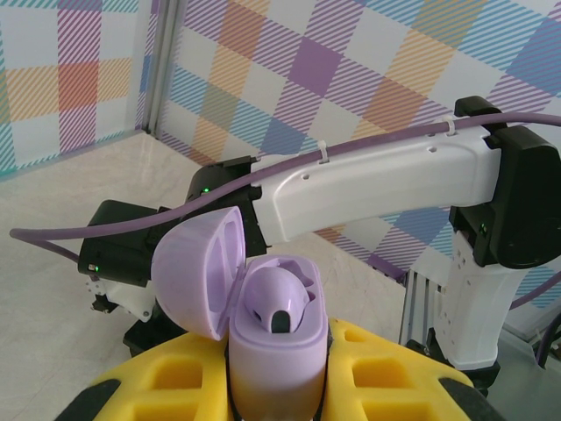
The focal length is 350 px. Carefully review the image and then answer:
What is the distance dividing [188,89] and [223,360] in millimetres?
846

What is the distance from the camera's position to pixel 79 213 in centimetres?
57.0

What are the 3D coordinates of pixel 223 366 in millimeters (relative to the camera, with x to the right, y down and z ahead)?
(-10, 30, 66)

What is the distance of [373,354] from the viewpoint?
0.07 m

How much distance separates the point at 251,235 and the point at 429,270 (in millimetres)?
645

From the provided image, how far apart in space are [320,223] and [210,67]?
0.63 m

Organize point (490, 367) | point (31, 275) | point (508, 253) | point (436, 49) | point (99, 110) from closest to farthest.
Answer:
1. point (508, 253)
2. point (490, 367)
3. point (31, 275)
4. point (436, 49)
5. point (99, 110)

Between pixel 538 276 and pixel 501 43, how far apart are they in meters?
0.46

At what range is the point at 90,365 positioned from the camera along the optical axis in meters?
0.40

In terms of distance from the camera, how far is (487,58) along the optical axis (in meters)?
0.58

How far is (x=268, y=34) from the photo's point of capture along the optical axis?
0.70m

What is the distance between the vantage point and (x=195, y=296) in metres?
0.07

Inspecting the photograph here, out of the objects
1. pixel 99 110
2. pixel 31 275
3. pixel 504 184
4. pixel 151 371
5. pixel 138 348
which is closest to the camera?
pixel 151 371

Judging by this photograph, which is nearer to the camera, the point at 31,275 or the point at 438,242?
the point at 31,275

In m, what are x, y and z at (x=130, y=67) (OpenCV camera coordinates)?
(-0.316, -0.312, 0.742)

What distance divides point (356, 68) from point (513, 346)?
0.66 meters

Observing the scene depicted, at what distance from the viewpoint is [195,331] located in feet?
0.23

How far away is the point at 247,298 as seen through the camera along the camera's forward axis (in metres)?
0.07

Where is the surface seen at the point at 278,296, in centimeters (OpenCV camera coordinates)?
(0.1, 1.6, 6.5)

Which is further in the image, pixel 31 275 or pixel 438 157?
pixel 31 275

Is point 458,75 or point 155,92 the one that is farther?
point 155,92

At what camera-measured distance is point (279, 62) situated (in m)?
0.71

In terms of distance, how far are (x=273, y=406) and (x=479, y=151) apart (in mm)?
234
